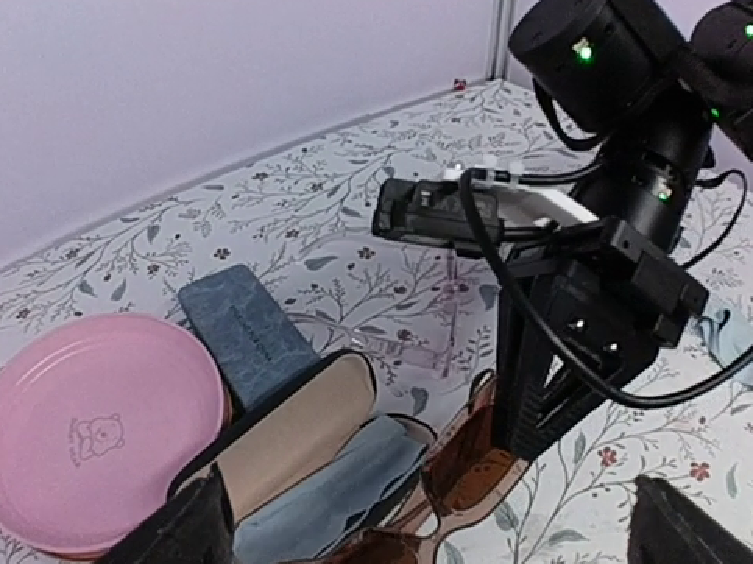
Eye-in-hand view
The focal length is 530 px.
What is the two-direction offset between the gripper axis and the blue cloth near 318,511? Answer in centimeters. Left by 6.4 centimeters, down by 17.6 centimeters
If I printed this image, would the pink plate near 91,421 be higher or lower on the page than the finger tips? Higher
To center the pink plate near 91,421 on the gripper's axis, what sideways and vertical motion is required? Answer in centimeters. Left by 23.9 centimeters, down by 16.1 centimeters
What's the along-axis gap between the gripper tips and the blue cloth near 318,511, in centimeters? 12.3 centimeters
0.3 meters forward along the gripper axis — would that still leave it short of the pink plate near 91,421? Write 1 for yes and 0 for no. 0
